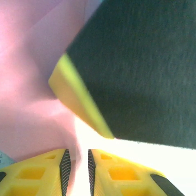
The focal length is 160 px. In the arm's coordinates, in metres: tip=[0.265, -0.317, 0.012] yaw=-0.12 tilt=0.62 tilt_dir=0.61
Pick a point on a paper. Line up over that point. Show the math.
Paper: at (6, 94)
Spot straight below the gripper: (75, 154)
Gap right in the picture ≈ -0.037 m
Gap up in the picture ≈ 0.037 m
Picture right, in the arm's axes = (cos(yaw), sin(yaw)) = (cos(-0.12), sin(-0.12)) = (0.993, -0.120)
Picture up, in the arm's axes = (-sin(yaw), cos(yaw)) = (0.120, 0.993)
Move = gap right * picture right + gap up * picture up = -0.037 * (0.993, -0.120) + 0.037 * (0.120, 0.993) = (-0.032, 0.041) m
Goal = tip + move = (0.265, -0.317) + (-0.032, 0.041) = (0.233, -0.276) m
Distance to move = sqrt((-0.032)^2 + 0.041^2) = 0.052 m
Already lined up (within 0.02 m)? 0.052 >= 0.02, so no
